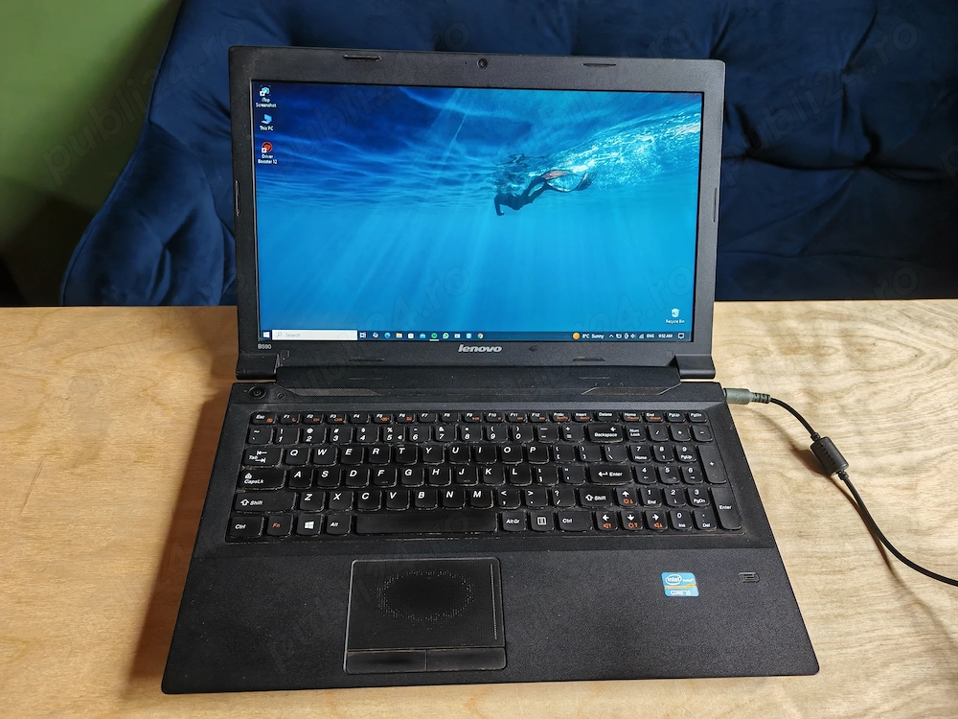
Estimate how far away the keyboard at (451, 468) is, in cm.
50.6
